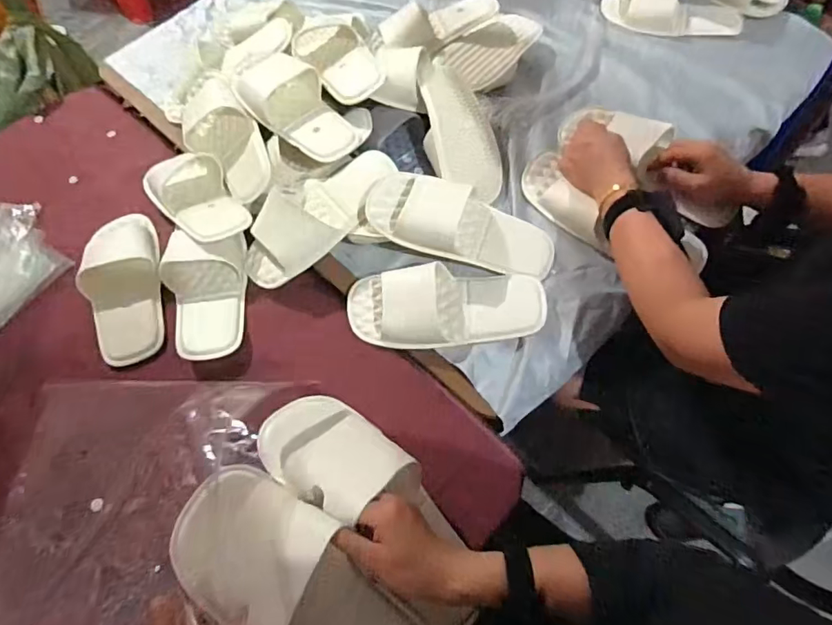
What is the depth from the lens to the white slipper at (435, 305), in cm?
62.9
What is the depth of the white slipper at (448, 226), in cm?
64.5
